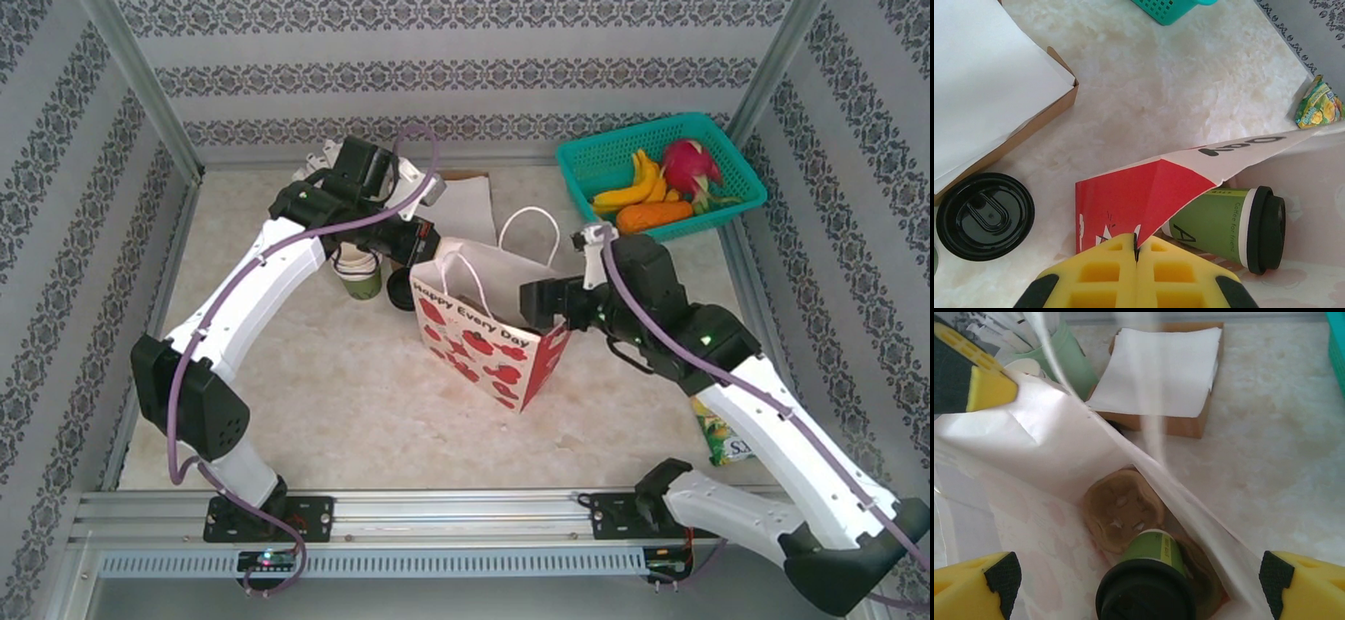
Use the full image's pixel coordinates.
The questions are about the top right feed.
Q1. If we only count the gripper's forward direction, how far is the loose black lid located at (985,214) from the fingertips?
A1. About 14.3 centimeters along the axis.

